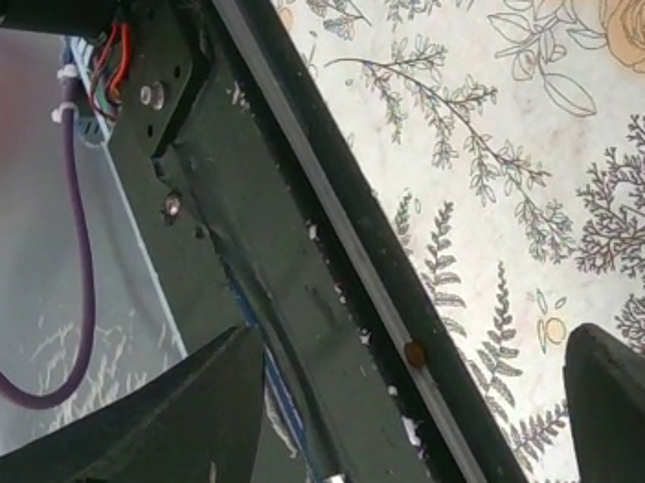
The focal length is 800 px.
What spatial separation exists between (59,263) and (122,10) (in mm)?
198

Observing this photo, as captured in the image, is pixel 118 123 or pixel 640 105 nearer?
pixel 640 105

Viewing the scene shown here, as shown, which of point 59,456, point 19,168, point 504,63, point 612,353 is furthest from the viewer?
point 19,168

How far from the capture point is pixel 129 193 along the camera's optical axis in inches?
17.50

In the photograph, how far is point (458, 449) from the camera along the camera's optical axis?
0.271 metres

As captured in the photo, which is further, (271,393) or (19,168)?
(19,168)

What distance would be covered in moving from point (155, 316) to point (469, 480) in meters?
0.219

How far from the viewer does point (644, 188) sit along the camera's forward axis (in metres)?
0.201

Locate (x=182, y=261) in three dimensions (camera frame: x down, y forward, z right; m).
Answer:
(0.010, 0.399, -0.067)

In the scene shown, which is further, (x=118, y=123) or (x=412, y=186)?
(x=118, y=123)

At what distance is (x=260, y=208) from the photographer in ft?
1.143

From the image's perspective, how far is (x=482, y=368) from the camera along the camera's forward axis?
24.9cm

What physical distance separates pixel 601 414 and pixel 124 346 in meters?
0.387

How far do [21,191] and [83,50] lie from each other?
0.151 meters

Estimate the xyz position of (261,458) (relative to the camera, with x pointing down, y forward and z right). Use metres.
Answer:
(0.094, 0.351, -0.025)

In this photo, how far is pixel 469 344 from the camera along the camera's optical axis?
252mm

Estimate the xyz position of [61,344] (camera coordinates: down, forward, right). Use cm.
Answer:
(6.8, 55.1, -17.1)

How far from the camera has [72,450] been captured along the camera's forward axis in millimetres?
91

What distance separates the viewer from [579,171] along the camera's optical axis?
0.710 ft

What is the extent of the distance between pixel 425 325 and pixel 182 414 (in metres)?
0.183

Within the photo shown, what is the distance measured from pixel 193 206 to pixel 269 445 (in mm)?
118

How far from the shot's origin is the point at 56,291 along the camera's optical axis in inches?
21.83

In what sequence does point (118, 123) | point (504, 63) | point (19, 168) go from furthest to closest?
point (19, 168) → point (118, 123) → point (504, 63)
